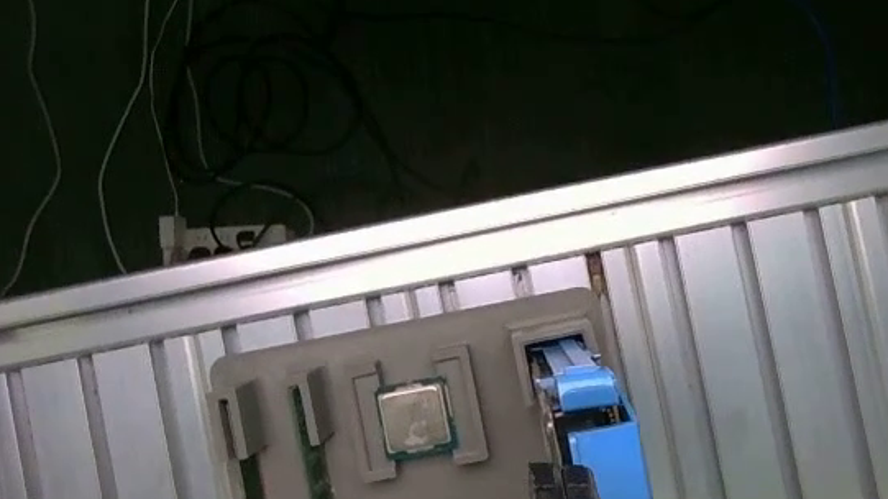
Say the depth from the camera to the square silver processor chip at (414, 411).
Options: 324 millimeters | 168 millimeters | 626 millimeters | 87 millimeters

324 millimeters

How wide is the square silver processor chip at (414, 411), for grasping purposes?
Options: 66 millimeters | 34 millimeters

34 millimeters

